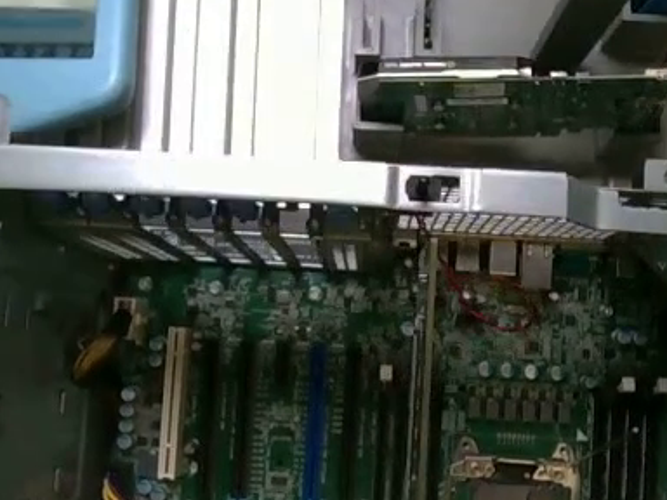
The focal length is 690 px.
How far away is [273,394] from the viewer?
0.396 m

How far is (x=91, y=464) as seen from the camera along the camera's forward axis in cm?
37.5

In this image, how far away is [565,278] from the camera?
0.398 metres

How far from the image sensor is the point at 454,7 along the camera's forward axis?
44.0 cm

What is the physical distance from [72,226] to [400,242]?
0.559 ft

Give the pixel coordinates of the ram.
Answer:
[422,415]

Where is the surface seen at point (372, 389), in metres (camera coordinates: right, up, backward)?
(0.023, -0.082, -0.392)

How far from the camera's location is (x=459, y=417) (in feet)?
1.273

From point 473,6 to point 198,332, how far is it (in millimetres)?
263

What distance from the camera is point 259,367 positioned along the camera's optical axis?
398 millimetres

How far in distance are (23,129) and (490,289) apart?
0.286 meters

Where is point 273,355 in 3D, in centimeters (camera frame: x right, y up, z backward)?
(-3.5, -6.2, -40.0)

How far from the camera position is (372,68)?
0.370m

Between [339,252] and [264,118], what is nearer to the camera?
[339,252]

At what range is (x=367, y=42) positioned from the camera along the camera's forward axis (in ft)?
1.412

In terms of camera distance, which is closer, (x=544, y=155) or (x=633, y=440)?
(x=633, y=440)

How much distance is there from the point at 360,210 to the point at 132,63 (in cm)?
20.2

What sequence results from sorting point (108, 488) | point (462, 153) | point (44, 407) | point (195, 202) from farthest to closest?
point (462, 153) > point (108, 488) > point (44, 407) > point (195, 202)
